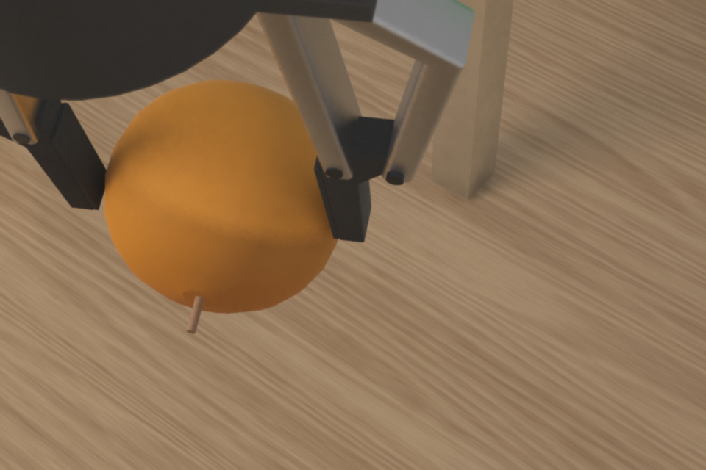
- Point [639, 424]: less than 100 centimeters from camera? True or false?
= false
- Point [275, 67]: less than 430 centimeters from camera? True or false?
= true
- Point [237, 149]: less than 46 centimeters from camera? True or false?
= true
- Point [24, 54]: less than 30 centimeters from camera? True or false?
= true
